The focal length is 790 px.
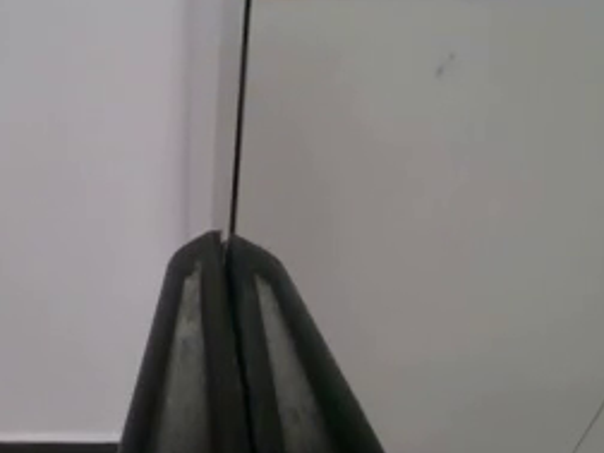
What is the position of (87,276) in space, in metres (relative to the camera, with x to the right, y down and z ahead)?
(-0.230, 0.053, 0.804)

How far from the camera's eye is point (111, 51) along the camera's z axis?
25.99 inches

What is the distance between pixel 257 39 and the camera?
1.148 feet

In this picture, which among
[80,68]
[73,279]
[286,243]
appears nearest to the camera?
[286,243]

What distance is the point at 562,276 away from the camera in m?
0.480

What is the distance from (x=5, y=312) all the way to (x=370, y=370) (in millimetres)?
486

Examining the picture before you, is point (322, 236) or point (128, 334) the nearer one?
point (322, 236)

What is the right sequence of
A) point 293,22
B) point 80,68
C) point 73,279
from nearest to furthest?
point 293,22, point 80,68, point 73,279

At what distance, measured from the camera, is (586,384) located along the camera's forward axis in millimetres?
550

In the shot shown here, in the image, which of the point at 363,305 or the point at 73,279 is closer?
the point at 363,305

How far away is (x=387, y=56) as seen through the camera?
369 millimetres

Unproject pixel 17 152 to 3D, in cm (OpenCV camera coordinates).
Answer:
(-26.7, -7.1, 70.2)

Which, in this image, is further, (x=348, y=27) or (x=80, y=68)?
(x=80, y=68)

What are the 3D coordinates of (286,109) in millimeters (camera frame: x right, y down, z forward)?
(-9, -55, 375)

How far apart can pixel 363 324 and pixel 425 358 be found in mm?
56

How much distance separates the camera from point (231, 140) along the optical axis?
37.7 centimetres

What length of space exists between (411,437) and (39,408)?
0.553 metres

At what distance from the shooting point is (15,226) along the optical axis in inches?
29.56

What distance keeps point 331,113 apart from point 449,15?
6.5 centimetres

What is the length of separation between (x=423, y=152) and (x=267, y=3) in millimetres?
114

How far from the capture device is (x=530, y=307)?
0.493 m

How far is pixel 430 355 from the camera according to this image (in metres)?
0.505

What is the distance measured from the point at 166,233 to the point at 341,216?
0.393 m
